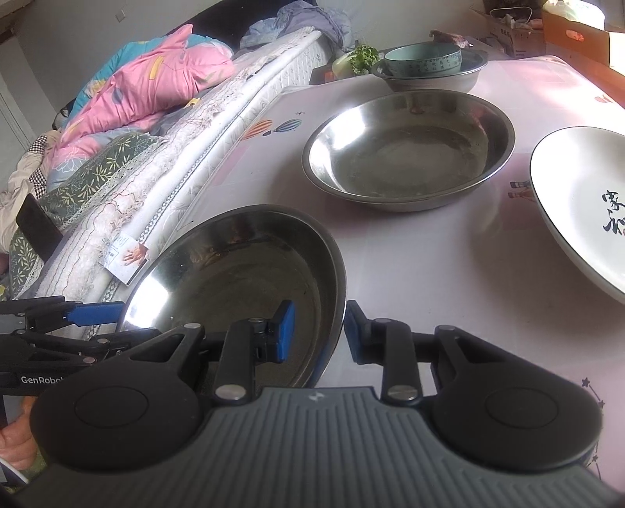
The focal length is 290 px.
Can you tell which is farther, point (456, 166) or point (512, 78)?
point (512, 78)

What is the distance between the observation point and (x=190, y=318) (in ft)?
0.627

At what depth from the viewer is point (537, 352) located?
0.119m

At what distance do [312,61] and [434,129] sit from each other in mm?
1158

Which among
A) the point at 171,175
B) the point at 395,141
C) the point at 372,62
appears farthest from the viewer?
the point at 372,62

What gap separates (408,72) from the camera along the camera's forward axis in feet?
1.064

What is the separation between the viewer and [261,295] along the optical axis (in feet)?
0.602

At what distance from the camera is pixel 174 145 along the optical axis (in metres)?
0.449

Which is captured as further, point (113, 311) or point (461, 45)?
point (461, 45)

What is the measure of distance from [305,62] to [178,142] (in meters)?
0.903

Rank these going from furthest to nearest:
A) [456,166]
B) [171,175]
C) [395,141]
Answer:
[171,175]
[395,141]
[456,166]

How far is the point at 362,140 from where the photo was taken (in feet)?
0.995

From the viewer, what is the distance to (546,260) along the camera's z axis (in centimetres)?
15.0

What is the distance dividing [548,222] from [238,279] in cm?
20.7

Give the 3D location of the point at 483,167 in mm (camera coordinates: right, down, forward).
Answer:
(138, -59, 207)

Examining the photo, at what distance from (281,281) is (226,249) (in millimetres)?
56

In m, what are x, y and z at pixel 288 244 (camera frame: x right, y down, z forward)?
(-0.018, 0.003, 0.191)

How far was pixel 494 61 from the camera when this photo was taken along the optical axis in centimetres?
38.5

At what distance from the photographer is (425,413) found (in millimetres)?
50

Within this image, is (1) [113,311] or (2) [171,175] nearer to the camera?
(1) [113,311]

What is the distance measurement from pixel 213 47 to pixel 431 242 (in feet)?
3.479

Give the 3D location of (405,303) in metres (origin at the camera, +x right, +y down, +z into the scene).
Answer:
(0.056, 0.040, 0.175)

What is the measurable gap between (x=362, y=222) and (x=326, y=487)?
21.2 centimetres
